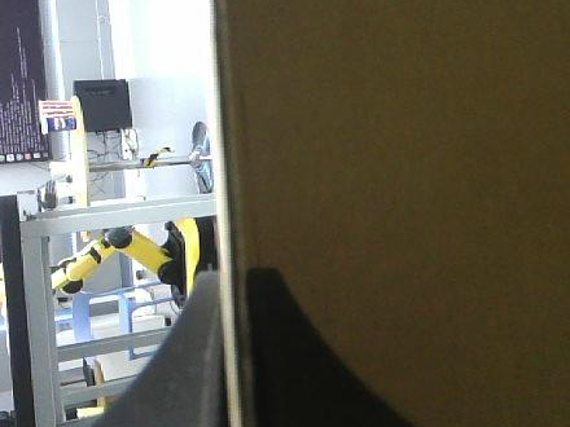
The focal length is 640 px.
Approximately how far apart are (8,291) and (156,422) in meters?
1.624

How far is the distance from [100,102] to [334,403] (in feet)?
15.971

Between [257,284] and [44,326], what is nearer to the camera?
[257,284]

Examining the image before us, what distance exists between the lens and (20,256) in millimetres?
1559

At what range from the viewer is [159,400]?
0.254 ft

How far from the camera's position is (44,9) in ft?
14.969

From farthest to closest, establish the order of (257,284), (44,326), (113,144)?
(113,144) → (44,326) → (257,284)

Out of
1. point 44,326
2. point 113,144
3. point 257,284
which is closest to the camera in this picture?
point 257,284

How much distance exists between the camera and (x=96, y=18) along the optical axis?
4.699 meters

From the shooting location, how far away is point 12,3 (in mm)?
4482

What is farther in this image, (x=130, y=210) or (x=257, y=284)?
(x=130, y=210)

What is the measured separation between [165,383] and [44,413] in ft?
5.557

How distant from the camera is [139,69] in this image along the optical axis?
14.947 feet

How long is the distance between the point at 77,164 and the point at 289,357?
330.0cm

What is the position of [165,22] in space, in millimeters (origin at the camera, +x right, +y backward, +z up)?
(-757, -3932, 1212)

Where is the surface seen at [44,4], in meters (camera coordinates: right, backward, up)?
(-1.791, -4.560, 1.560)

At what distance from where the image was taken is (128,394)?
79mm

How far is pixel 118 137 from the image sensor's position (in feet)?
15.517

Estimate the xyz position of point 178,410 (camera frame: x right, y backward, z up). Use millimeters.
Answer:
(-12, -75, -22)

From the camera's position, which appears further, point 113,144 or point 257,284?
point 113,144

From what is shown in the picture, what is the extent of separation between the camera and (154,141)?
4378 millimetres

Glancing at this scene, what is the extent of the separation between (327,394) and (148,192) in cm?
455.9
